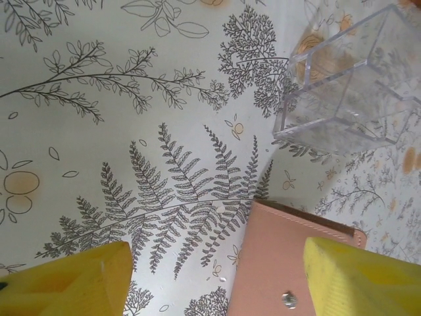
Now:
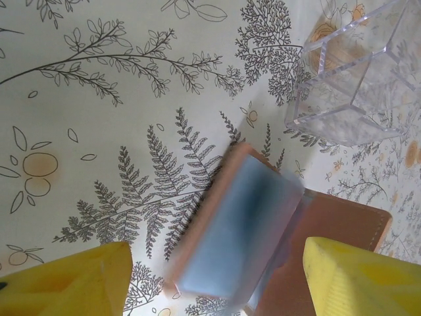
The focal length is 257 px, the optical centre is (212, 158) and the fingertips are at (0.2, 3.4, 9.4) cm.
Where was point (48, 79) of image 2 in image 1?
[28, 101]
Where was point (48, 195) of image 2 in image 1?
[30, 212]
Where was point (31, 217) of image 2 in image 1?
[13, 234]
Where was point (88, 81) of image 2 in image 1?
[68, 100]
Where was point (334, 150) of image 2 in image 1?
[326, 159]
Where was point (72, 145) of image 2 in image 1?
[53, 163]
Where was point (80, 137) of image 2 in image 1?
[61, 155]
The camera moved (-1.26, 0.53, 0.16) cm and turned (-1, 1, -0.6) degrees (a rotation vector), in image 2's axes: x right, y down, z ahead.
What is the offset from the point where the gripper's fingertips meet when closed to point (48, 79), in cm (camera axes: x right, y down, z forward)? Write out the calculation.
Match in image 1: (28, 101)
Lens distortion: small
With the camera's turn undone = (28, 101) rotated by (1, -1, 0.6) degrees = (21, 94)
Parallax in x = 21 − 48 = -27 px
Pixels from centre = 21 − 212 = -191 px
Depth = (focal length × move right − pixels from centre × move ahead) / parallax = (257 × (-1.26) − (-191) × 0.16) / (-27) = (-323.82 − (-30.56)) / (-27) = -293.26 / (-27) = 10.9 cm
Right of the camera ≈ -7.1 cm
Down from the camera ≈ -3.4 cm
From the fingertips = (right, down, depth) − fingertips = (-7.1, -3.4, 10.9) − (0.2, 3.4, 9.4) = (-7.3, -6.8, 1.5) cm
Between the fingers? no
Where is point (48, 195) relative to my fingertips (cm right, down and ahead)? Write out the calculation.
Match in image 1: (30, 212)
Lens distortion: small
With the camera's turn undone = (30, 212) rotated by (1, -1, 0.6) degrees = (23, 206)
Parallax in x = 23 − 48 = -25 px
Pixels from centre = 23 − 212 = -189 px
Depth = (focal length × move right − pixels from centre × move ahead) / parallax = (257 × (-1.26) − (-189) × 0.16) / (-25) = (-323.82 − (-30.24)) / (-25) = -293.58 / (-25) = 11.7 cm
Right of the camera = (x − centre x) × depth / focal length = (48 − 212) × 11.7 / 257 = -7.5 cm
Down from the camera = (y − centre y) × depth / focal length = (195 − 158) × 11.7 / 257 = 1.7 cm
From the fingertips = (right, down, depth) − fingertips = (-7.5, 1.7, 11.7) − (0.2, 3.4, 9.4) = (-7.7, -1.7, 2.3) cm
Between the fingers? no
